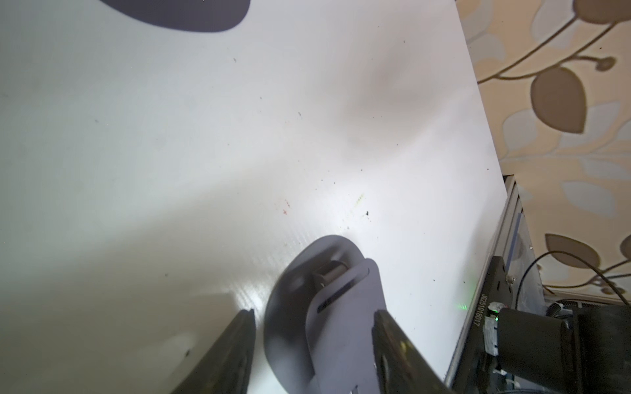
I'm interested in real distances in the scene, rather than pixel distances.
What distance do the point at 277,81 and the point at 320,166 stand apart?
2.04 inches

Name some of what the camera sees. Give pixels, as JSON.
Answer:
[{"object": "phone stand", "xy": [327, 306]}]

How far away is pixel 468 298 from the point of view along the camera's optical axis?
24.9 centimetres

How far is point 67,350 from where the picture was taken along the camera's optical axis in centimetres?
6.9

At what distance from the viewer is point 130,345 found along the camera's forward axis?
0.256ft

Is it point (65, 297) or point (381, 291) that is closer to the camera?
point (65, 297)

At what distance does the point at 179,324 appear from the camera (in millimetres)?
87

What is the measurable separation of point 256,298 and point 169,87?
9.6cm

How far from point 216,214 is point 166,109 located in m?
0.04

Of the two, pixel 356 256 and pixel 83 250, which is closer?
pixel 83 250

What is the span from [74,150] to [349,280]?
131 millimetres

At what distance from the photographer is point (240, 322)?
0.08 metres

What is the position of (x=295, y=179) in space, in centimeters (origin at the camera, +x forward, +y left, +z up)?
(12.6, 1.1, 0.9)

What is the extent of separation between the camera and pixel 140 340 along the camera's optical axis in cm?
8.0

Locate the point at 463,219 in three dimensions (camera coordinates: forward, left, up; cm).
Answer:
(26.2, -17.7, -2.5)

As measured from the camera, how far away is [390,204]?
0.18 metres

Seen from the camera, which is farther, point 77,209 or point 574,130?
point 574,130

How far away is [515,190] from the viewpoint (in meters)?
0.43
